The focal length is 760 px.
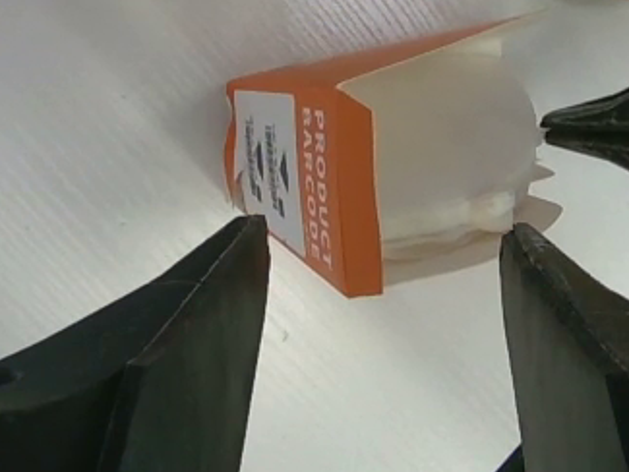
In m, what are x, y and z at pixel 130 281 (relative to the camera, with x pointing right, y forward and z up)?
(-0.070, 0.299, -0.017)

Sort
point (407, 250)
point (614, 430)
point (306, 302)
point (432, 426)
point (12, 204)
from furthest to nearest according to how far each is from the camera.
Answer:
1. point (432, 426)
2. point (306, 302)
3. point (12, 204)
4. point (407, 250)
5. point (614, 430)

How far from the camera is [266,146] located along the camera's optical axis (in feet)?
0.754

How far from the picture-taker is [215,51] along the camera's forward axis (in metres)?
0.293

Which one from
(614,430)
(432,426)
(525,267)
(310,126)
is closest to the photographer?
(614,430)

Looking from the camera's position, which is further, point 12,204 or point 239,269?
point 12,204

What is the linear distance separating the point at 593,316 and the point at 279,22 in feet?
0.756

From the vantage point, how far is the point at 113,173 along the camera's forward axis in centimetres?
29.0

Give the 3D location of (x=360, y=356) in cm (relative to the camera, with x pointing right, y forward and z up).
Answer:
(2.1, 33.5, -5.2)

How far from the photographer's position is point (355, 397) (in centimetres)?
33.8

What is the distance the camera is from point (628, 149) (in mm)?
245

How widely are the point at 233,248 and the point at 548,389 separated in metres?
0.055

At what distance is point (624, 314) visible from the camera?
0.095m

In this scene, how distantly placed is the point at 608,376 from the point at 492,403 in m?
0.296

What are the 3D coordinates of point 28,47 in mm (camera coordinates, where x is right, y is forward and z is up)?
(-102, 273, 68)

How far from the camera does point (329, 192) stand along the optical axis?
0.179 metres

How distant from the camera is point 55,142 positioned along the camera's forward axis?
0.923ft

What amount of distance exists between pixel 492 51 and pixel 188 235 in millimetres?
146

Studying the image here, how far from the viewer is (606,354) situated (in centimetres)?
8.3

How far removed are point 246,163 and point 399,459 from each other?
16.7cm

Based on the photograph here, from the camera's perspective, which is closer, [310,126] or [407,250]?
[310,126]

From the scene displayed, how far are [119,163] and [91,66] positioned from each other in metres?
0.037

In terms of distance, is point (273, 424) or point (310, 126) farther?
point (273, 424)
